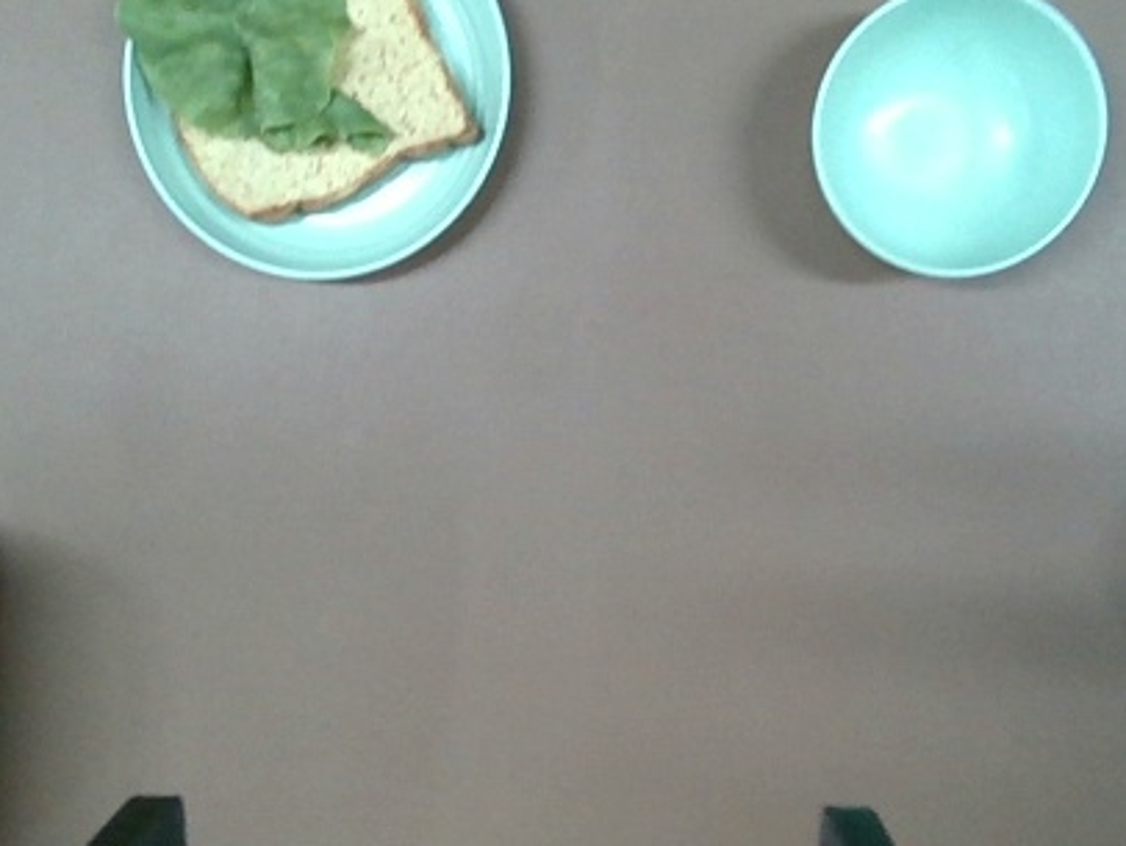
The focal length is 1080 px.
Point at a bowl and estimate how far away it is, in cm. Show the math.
Pixel: (960, 101)
Endpoints: (813, 127), (1105, 127)
Size in the image = 1105 - 813 = 292 px
Actual size: about 13.4 cm
Distance from the camera = focal length * actual size / size in the image = 1080 * 13.4 / 292 = 49.6 cm
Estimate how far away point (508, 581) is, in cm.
59.1
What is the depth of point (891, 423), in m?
0.569
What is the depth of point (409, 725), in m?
0.604
